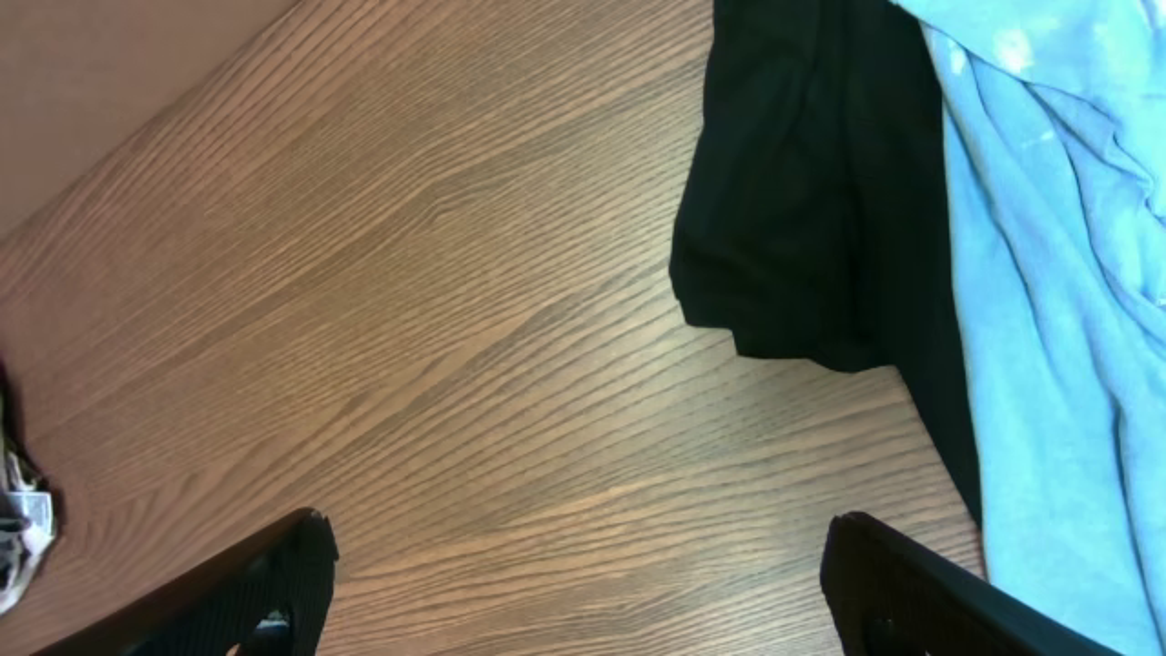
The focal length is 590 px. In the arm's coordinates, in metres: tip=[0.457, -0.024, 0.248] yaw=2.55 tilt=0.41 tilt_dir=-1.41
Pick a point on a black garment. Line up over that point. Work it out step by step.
Black garment: at (811, 248)
Spot straight below the gripper: (705, 331)
Gap right in the picture: about 0.052 m
Gap up in the picture: about 0.046 m
Picture right, in the arm's axes = (cos(yaw), sin(yaw)) = (cos(2.55), sin(2.55)) = (-0.830, 0.558)
Picture up, in the arm's axes = (-sin(yaw), cos(yaw)) = (-0.558, -0.830)
Move = gap right * picture right + gap up * picture up = 0.052 * (-0.830, 0.558) + 0.046 * (-0.558, -0.830) = (-0.069, -0.009) m
Goal = tip + move = (0.457, -0.024) + (-0.069, -0.009) = (0.388, -0.033) m
Length of the move = sqrt((-0.069)^2 + (-0.009)^2) = 0.070 m
Lined up before moving (within 0.02 m)? 0.070 >= 0.02, so no
